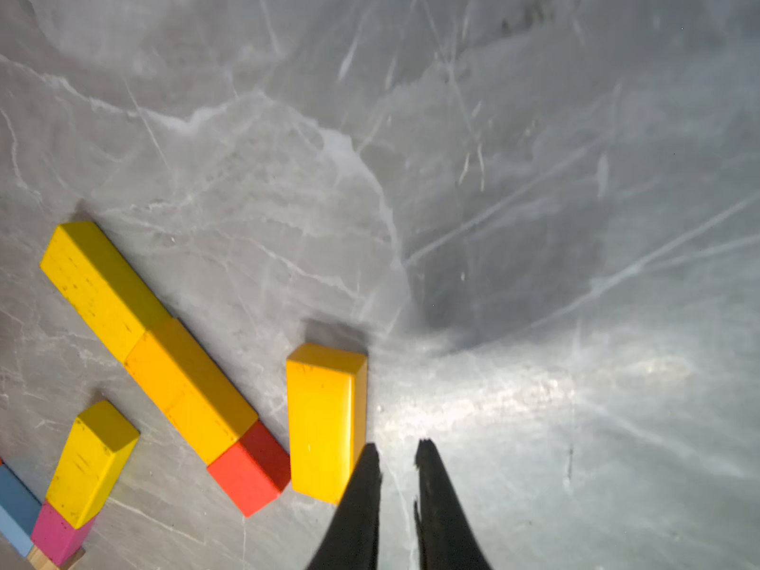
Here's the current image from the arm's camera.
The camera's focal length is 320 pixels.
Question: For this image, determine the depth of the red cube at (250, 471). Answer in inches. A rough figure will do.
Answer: 6 inches

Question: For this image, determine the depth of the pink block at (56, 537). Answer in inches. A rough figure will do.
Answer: 9 inches

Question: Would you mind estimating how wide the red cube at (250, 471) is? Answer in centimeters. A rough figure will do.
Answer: 3 centimeters

